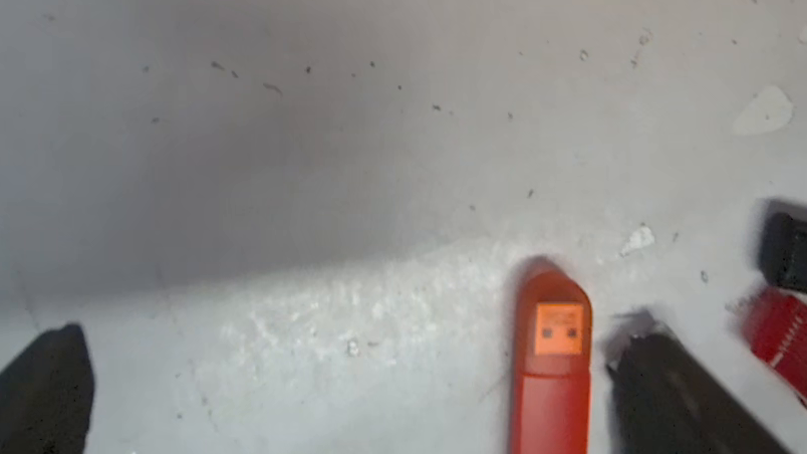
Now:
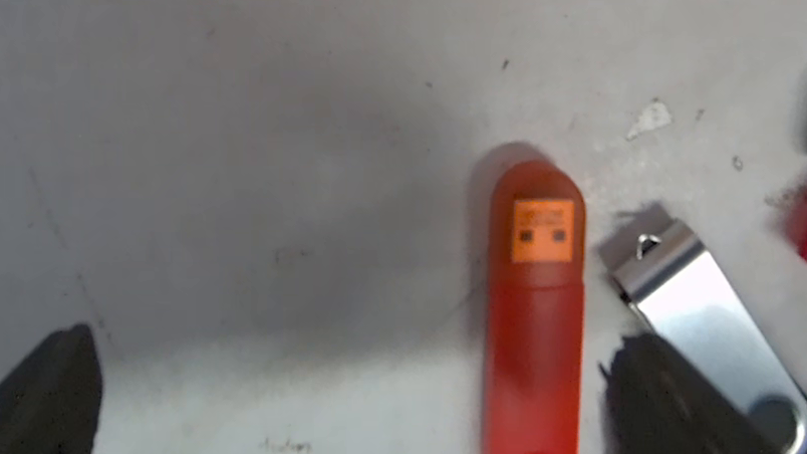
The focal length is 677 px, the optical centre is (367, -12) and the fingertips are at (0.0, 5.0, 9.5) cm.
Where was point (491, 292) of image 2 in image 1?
[516, 379]
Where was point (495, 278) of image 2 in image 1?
[520, 367]
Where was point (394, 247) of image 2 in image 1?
[442, 340]
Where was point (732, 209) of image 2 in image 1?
[701, 314]
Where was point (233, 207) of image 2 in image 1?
[316, 304]
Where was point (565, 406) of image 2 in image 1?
out of view
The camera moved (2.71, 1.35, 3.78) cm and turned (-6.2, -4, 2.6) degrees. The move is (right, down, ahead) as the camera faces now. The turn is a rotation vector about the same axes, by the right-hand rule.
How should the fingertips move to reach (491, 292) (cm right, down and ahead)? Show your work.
Match in image 1: (516, 379)
Lens distortion: small
Corrected for the turn = (516, 379) rotated by (6.2, 4, -2.6) degrees = (572, 285)
Disparity in x = 572 − 491 = 81 px
Pixels from centre = 572 − 367 = 205 px
Depth = (focal length × move right − pixels from centre × move ahead) / disparity = (677 × 2.71 − 205 × 3.78) / 81 = (1834.67 − 774.9) / 81 = 1059.77 / 81 = 13.1 cm
Right of the camera ≈ 2.4 cm
Down from the camera ≈ 5.5 cm
Offset = (right, down, depth) − fingertips = (2.4, 5.5, 13.1) − (0.0, 5.0, 9.5) = (2.4, 0.5, 3.6) cm
Between the fingers? no
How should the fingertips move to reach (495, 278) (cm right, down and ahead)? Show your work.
Match in image 1: (520, 367)
Lens distortion: small
Corrected for the turn = (520, 367) rotated by (6.2, 4, -2.6) degrees = (576, 274)
Disparity in x = 576 − 495 = 81 px
Pixels from centre = 576 − 367 = 209 px
Depth = (focal length × move right − pixels from centre × move ahead) / disparity = (677 × 2.71 − 209 × 3.78) / 81 = (1834.67 − 790.02) / 81 = 1044.65 / 81 = 12.9 cm
Right of the camera ≈ 2.4 cm
Down from the camera ≈ 5.1 cm
Offset = (right, down, depth) − fingertips = (2.4, 5.1, 12.9) − (0.0, 5.0, 9.5) = (2.4, 0.1, 3.4) cm
Between the fingers? no
